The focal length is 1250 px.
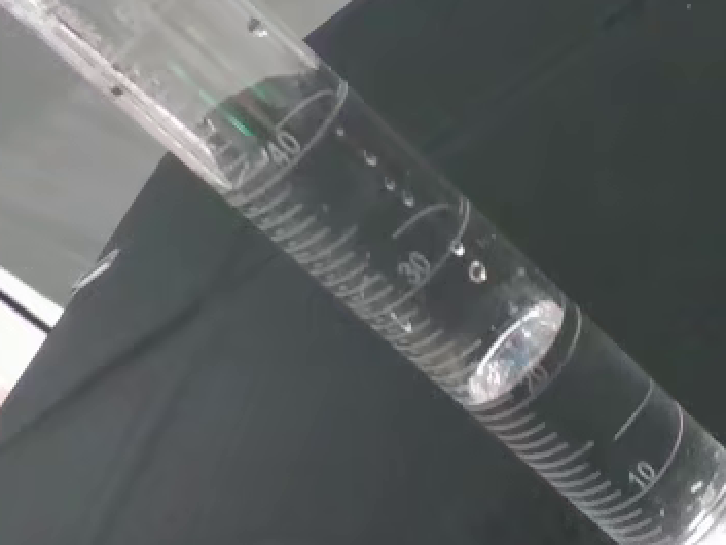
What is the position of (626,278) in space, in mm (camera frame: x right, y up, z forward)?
(75, -2, 355)

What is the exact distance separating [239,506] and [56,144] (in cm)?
139.7

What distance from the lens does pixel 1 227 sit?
74.22 inches

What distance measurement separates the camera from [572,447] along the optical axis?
0.680ft

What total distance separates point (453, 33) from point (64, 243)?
136.4 centimetres

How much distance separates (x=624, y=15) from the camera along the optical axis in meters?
0.489

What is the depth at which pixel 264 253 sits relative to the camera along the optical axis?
0.627m

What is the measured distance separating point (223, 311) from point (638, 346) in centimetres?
31.5

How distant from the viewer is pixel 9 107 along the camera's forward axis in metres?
1.715

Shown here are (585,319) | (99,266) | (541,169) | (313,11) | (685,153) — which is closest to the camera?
(585,319)

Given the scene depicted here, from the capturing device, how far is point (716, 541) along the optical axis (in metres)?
0.228

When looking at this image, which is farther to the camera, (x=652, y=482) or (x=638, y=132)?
(x=638, y=132)

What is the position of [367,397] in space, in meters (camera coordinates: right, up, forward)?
(0.002, -0.043, 0.430)

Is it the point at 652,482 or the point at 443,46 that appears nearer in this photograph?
the point at 652,482

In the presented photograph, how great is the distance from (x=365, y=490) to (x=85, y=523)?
20.8 centimetres

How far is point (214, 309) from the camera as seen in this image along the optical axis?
62.4cm

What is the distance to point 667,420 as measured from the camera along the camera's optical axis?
0.214 meters
